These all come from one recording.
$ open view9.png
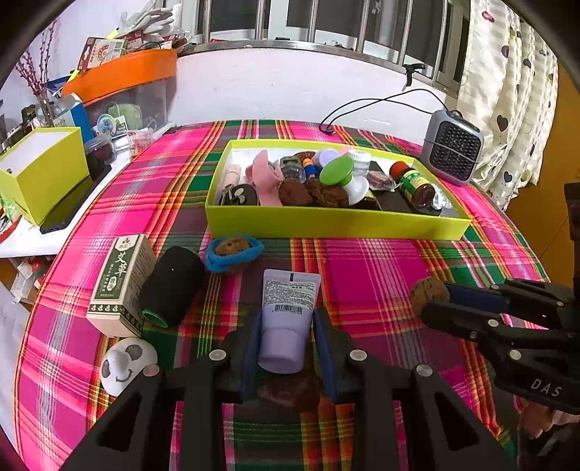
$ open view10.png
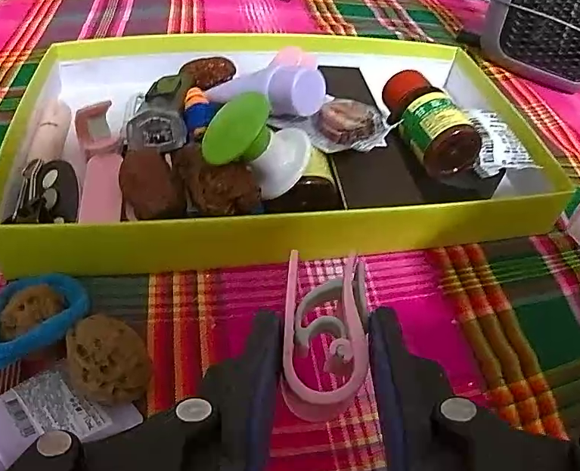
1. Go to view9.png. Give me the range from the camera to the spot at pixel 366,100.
50.9 centimeters
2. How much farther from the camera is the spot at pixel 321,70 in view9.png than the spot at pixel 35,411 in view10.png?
31.6 centimeters
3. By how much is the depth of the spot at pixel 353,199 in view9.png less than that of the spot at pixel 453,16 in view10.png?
26.1 centimeters
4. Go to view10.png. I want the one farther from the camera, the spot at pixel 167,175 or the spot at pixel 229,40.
The spot at pixel 229,40
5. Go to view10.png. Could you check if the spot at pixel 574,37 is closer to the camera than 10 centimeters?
Nope
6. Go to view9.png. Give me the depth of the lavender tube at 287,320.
10.8 centimeters
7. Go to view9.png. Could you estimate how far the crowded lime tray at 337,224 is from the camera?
18.1 centimeters
